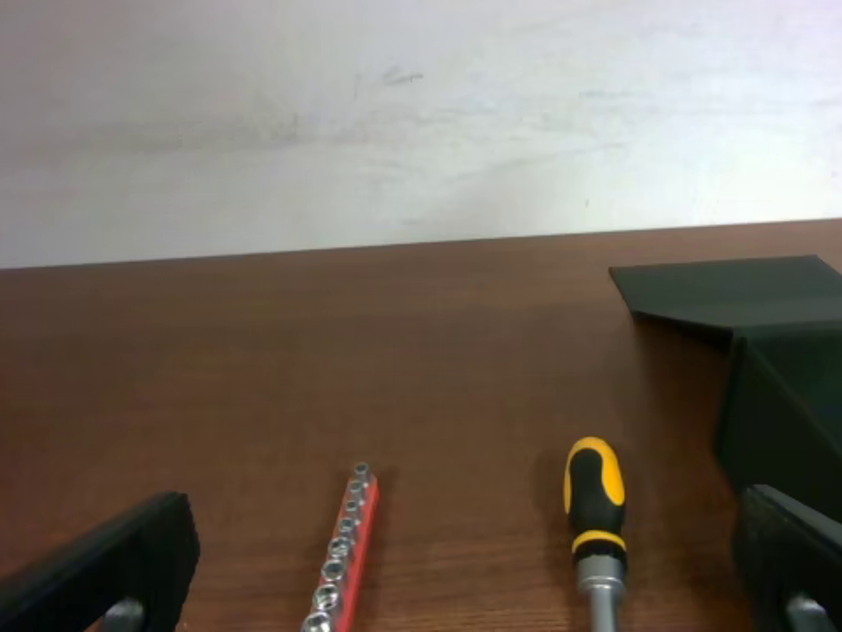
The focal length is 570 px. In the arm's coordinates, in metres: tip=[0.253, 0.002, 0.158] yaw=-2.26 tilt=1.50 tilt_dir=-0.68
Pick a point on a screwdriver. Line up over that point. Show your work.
Screwdriver: pixel (593, 474)
Where the gripper would land: below the image
Gap right in the image ~ 0.057 m
Gap up in the image ~ 0.144 m
Image right, in the arm's axes = (cos(yaw), sin(yaw)) = (cos(-2.26), sin(-2.26)) = (-0.636, -0.772)
Image up, in the arm's axes = (-sin(yaw), cos(yaw)) = (0.772, -0.636)
Move = gap right * image right + gap up * image up = 0.057 * (-0.636, -0.772) + 0.144 * (0.772, -0.636) = (0.075, -0.136) m
Goal = tip + move = (0.253, 0.002) + (0.075, -0.136) = (0.328, -0.134) m
Length of the move = sqrt(0.075**2 + (-0.136)**2) = 0.155 m
Already lined up (within 0.02 m)? 0.155 >= 0.02, so no
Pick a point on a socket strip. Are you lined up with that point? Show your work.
Socket strip: pixel (339, 578)
Where the gripper would land: below the image
Gap right in the image ~ -0.064 m
Gap up in the image ~ 0.094 m
Image right, in the arm's axes = (cos(yaw), sin(yaw)) = (cos(-2.26), sin(-2.26)) = (-0.636, -0.772)
Image up, in the arm's axes = (-sin(yaw), cos(yaw)) = (0.772, -0.636)
Move = gap right * image right + gap up * image up = -0.064 * (-0.636, -0.772) + 0.094 * (0.772, -0.636) = (0.113, -0.010) m
Goal = tip + move = (0.253, 0.002) + (0.113, -0.010) = (0.366, -0.008) m
Length of the move = sqrt(0.113**2 + (-0.010)**2) = 0.113 m
Lined up (within 0.02 m)? 0.113 >= 0.02, so no
